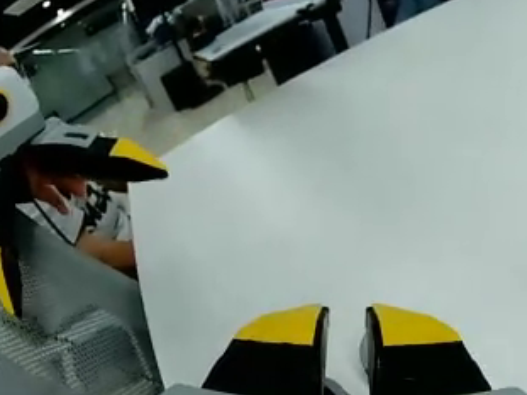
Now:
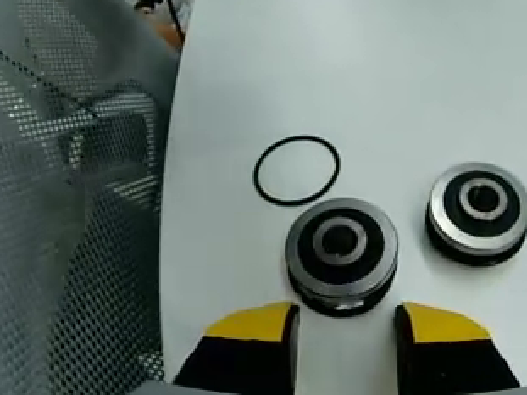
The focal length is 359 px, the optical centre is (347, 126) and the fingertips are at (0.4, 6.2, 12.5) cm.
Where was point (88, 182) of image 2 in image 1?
out of view
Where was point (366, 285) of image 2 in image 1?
out of view
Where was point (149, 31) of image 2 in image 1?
[94, 264]
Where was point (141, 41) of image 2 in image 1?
[88, 273]
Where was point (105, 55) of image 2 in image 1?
[66, 292]
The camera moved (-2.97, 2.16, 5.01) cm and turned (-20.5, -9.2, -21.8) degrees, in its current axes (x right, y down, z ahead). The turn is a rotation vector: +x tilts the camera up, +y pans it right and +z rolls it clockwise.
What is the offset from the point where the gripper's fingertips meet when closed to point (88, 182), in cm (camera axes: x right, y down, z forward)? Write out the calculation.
Same point in image 1: out of view, so can't triangulate
Estimated depth ~ 15.8 cm
Right of the camera ~ -14.1 cm
Down from the camera ~ 3.0 cm
Offset = (right, down, depth) - fingertips = (-14.1, 3.0, 15.8) - (0.4, 6.2, 12.5) = (-14.5, -3.2, 3.3) cm
Between the fingers? no
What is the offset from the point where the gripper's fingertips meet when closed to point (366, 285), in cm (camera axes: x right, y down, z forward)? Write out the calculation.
Same point in image 1: out of view, so can't triangulate
Estimated depth ~ 11.4 cm
Right of the camera ~ 0.7 cm
Down from the camera ~ 5.4 cm
Offset = (right, down, depth) - fingertips = (0.7, 5.4, 11.4) - (0.4, 6.2, 12.5) = (0.3, -0.8, -1.1) cm
Between the fingers? yes
